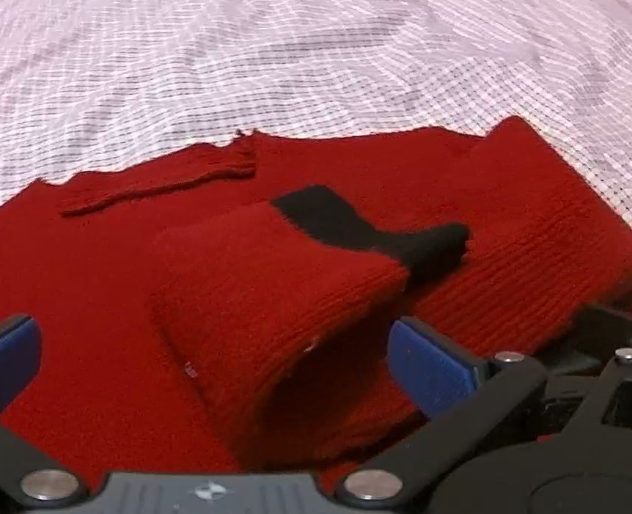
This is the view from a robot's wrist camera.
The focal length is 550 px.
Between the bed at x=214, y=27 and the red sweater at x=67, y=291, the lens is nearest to the red sweater.
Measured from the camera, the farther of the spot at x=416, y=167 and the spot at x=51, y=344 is the spot at x=416, y=167.
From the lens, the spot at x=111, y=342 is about 245 mm away.
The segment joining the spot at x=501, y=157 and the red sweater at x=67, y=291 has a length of 255 mm.
